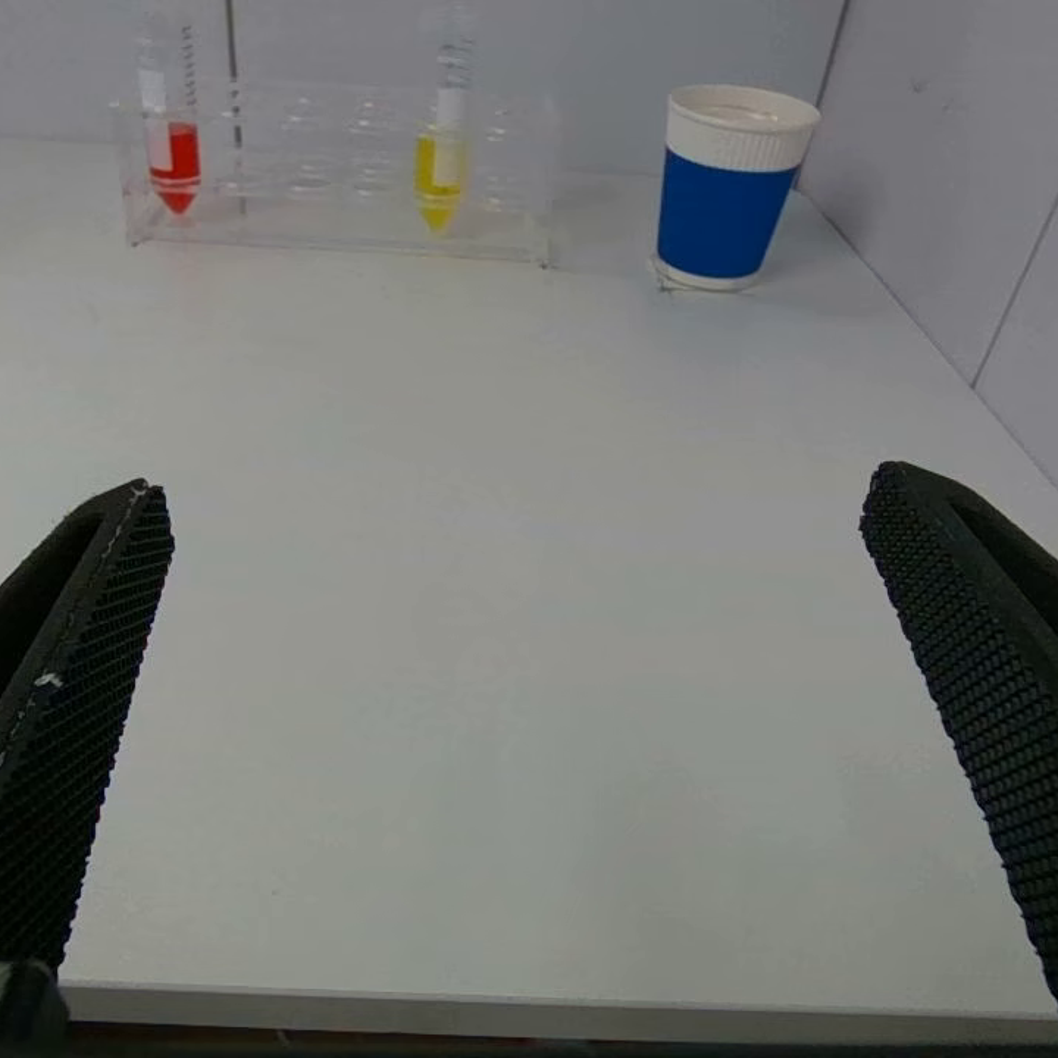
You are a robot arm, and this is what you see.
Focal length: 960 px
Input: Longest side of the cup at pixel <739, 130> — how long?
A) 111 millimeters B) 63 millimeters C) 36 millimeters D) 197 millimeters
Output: A) 111 millimeters
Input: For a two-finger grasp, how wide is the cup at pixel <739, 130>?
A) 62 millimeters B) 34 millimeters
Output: A) 62 millimeters
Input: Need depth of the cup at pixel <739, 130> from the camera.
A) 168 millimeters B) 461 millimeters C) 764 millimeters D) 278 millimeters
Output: B) 461 millimeters
